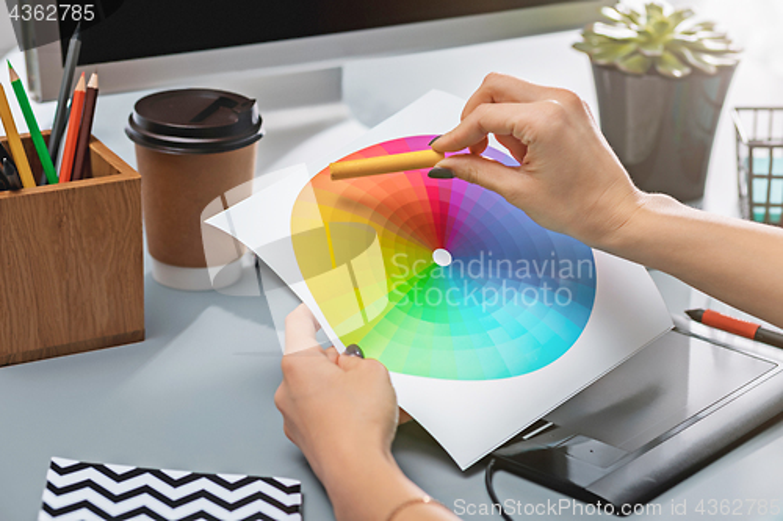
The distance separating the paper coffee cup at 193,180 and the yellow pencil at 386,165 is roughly 146 mm.
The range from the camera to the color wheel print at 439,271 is 702 mm.
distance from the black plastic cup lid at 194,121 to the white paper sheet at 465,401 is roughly 267 mm
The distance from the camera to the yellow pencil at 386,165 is 674 mm.
